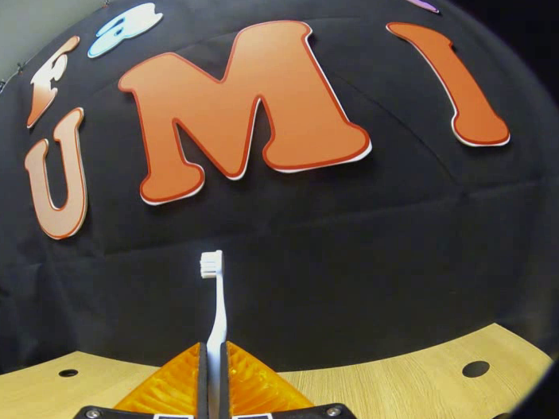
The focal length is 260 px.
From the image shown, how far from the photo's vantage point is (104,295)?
1.367 feet

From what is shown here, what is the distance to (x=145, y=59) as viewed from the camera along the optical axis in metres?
0.349

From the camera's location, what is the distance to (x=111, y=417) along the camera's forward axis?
1.58 inches

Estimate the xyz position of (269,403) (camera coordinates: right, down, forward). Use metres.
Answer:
(0.003, 0.084, 0.073)

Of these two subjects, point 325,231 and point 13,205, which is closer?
point 325,231

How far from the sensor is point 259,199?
0.358 m

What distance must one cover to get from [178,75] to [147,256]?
14.10 inches

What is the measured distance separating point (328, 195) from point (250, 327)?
26.9cm

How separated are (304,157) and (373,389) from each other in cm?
41.5

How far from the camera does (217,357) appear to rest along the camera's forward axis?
0.117m

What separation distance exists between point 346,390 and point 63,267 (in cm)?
67.5

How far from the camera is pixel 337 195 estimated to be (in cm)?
34.4

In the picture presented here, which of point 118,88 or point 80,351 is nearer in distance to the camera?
point 118,88

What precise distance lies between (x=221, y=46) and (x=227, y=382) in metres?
0.464

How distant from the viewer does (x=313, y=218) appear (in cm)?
35.2

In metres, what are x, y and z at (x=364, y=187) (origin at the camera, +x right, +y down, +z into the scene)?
(0.118, -0.036, 0.337)

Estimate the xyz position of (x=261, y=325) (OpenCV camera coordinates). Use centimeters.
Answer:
(-2.1, 21.5, 38.1)

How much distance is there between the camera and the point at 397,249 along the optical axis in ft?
1.116

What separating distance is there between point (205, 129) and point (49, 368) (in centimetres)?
76.4

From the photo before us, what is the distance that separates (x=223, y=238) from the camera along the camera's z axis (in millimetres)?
371

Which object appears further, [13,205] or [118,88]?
[13,205]
